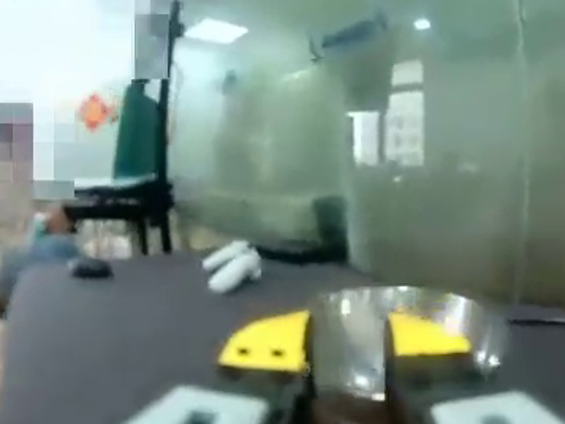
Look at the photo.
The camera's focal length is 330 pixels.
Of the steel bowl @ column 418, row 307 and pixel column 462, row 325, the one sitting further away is the steel bowl @ column 418, row 307.
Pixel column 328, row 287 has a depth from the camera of 61.7 centimeters.
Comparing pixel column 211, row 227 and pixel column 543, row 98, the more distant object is pixel column 211, row 227.
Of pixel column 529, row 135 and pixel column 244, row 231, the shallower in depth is pixel column 529, row 135.
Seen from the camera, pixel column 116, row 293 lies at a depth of 55.1 centimeters.
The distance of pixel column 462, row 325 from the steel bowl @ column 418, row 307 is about 5.5 centimeters.
